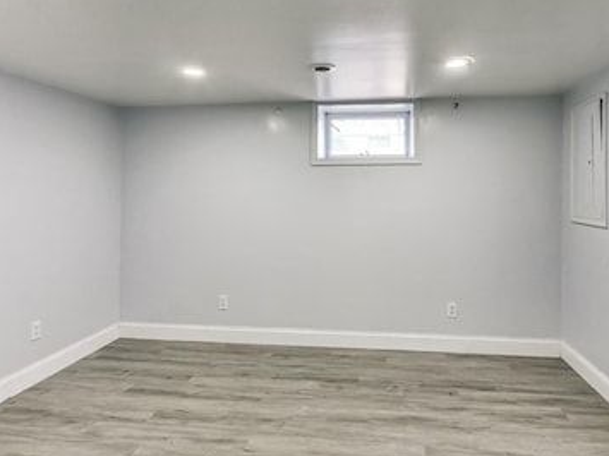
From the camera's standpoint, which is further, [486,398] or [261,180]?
[261,180]

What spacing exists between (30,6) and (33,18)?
15 cm

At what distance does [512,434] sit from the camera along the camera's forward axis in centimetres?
245

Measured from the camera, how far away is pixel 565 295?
3.58 m

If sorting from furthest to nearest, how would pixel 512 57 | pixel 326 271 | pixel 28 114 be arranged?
pixel 326 271 > pixel 28 114 > pixel 512 57

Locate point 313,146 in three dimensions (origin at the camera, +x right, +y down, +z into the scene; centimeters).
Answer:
(10, -73, 407)

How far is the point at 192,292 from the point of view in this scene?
14.3 feet

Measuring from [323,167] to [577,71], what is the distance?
2.10 metres

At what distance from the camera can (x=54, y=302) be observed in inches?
144

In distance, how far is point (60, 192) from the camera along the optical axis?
12.1 feet

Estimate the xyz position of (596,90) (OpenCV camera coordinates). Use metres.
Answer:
(2.05, -0.96, 2.99)

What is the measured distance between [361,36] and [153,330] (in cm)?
336

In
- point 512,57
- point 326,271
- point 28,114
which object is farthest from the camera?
point 326,271

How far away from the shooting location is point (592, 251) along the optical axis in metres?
3.06

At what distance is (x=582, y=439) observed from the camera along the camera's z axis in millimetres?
2358

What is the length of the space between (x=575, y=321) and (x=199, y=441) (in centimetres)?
292

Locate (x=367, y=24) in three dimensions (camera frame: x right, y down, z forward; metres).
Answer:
(0.32, -0.98, 2.16)

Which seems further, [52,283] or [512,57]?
[52,283]

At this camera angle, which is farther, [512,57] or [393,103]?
[393,103]

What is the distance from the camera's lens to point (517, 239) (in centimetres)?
371

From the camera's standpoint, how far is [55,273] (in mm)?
3657

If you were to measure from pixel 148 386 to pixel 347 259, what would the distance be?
190 centimetres

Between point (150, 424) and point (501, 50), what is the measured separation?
3.02m
